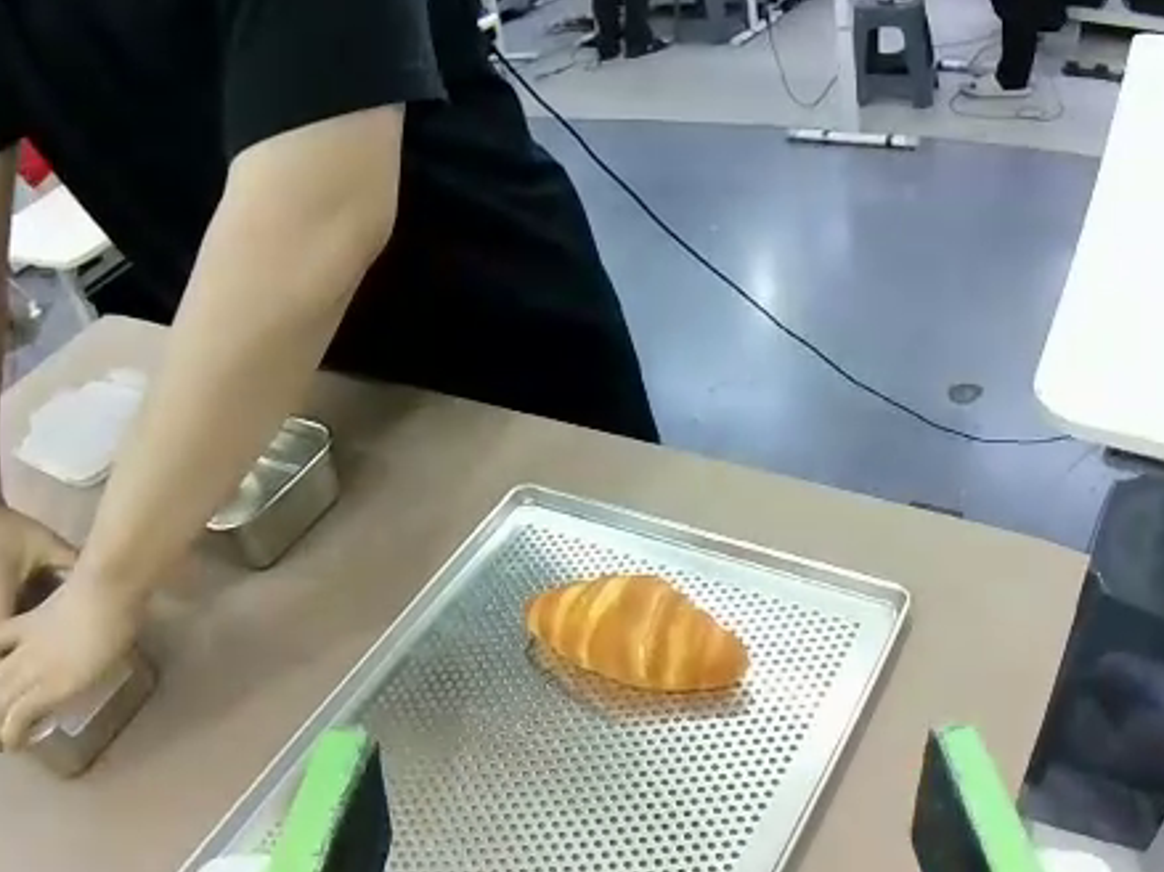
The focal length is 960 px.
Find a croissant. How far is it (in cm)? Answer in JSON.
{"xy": [632, 629], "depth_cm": 54.5}
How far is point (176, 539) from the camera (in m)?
0.53
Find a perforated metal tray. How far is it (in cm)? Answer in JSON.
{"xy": [597, 833], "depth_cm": 49.5}
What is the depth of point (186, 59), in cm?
54.5
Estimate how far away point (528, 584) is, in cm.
64.7
